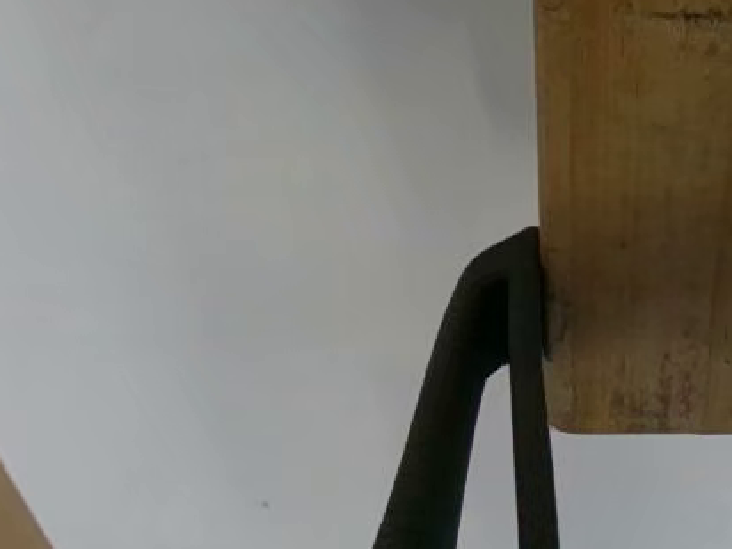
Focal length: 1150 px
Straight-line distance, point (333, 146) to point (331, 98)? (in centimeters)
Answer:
0.8
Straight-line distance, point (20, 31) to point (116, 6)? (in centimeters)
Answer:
1.6
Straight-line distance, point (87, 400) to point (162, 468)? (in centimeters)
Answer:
1.9
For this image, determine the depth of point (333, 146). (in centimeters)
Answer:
18.9
